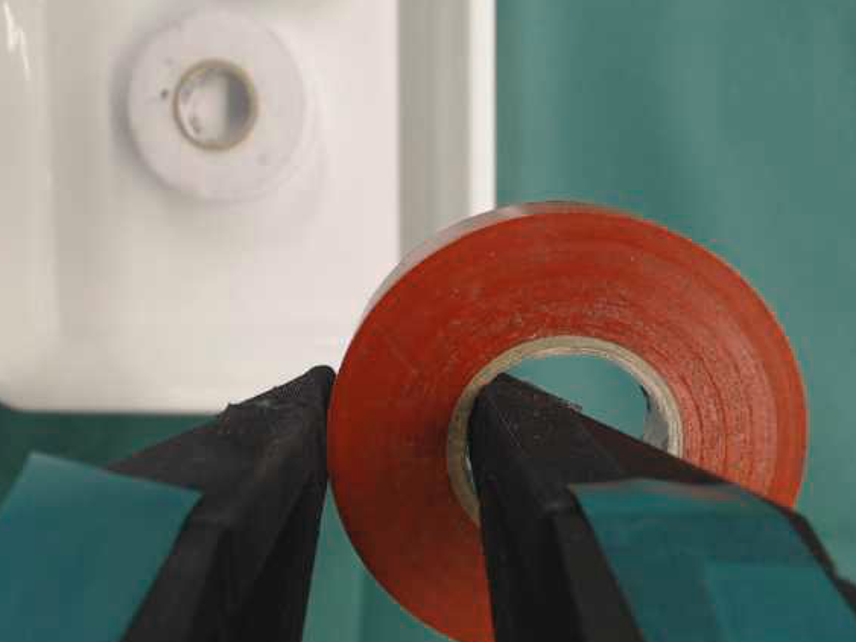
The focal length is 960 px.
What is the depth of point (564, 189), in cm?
41.0
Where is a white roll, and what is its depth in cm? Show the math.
Pixel: (219, 105)
Edge pixels: (173, 27), (264, 191)
Size in the image = √((264 − 173)² + (191 − 27)²) = 188 px
True size ≈ 7.8 cm
Depth = focal length × true size ÷ size in the image = 960 × 7.8 ÷ 188 = 39.8 cm
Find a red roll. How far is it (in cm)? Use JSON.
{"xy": [526, 280], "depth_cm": 14.0}
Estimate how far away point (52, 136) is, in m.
0.429
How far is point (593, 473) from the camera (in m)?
0.108
